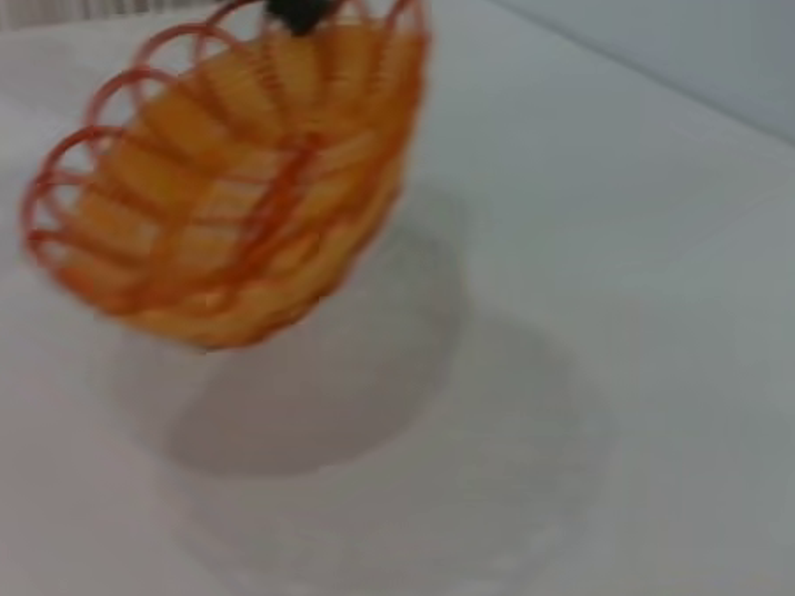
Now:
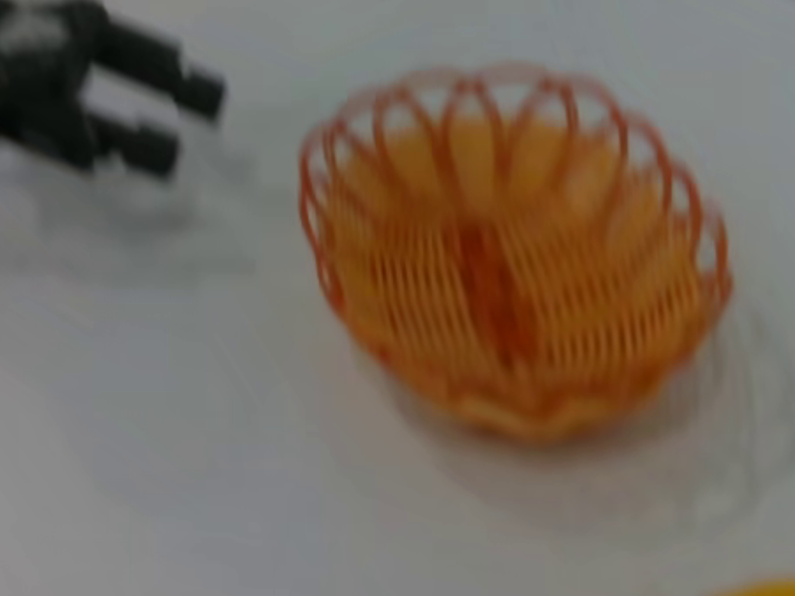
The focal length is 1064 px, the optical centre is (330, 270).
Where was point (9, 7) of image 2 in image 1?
moved
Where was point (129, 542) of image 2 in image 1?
[79, 540]
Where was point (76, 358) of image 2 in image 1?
[52, 378]
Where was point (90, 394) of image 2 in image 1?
[61, 410]
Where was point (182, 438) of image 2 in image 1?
[143, 455]
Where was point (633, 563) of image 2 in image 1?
out of view
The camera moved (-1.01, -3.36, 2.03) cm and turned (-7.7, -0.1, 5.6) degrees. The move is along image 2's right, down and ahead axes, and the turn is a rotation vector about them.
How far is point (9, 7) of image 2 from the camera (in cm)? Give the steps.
In image 1: it moved, so can't triangulate
Depth ~ 39.5 cm
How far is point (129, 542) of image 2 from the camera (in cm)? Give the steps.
In image 1: (79, 540)
Lens distortion: small
With the camera's turn undone = (79, 540) rotated by (7.7, 0.1, -5.6) degrees = (107, 414)
Shift in y = 414 - 542 = -128 px
Pixels from centre = 414 - 270 = 144 px
Depth = (focal length * move down - pixels from centre * move ahead) / shift = (1064 * (-3.36) - 144 * 2.03) / (-128) = (-3575.04 - 292.32) / (-128) = -3867.36 / (-128) = 30.2 cm
